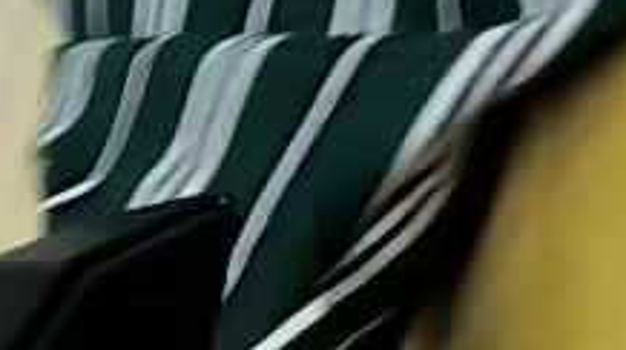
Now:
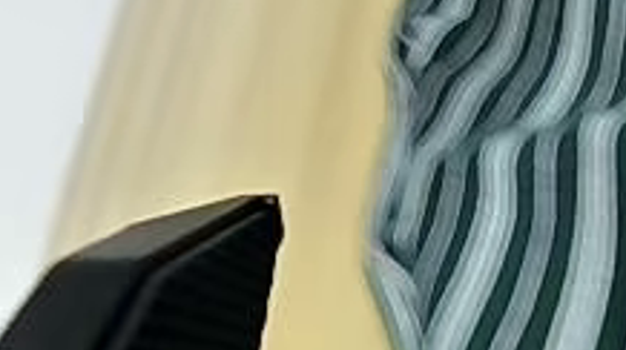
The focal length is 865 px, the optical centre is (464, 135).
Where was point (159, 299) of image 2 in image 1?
on the gripper
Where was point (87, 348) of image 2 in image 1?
on the gripper
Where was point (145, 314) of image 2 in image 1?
on the gripper
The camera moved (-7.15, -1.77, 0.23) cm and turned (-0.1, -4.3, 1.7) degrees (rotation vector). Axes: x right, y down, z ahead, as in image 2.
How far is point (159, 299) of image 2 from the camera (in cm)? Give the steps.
Same point in image 1: it moves with the camera, so can't triangulate
Depth ≈ 7.1 cm
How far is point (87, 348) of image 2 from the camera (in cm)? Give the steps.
Same point in image 1: it moves with the camera, so can't triangulate
Depth ≈ 6.4 cm
